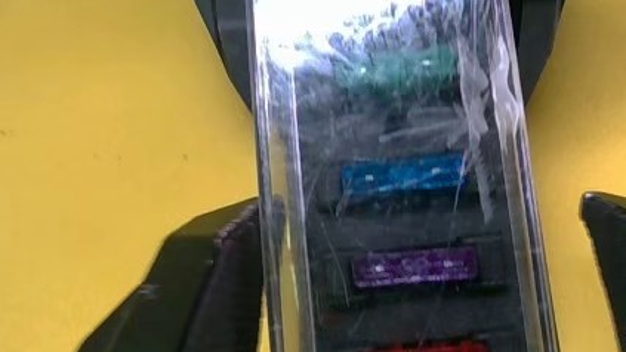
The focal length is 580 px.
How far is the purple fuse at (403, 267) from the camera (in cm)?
8.8
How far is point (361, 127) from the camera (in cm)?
9.4
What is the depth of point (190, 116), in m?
0.124
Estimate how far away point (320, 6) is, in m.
0.097
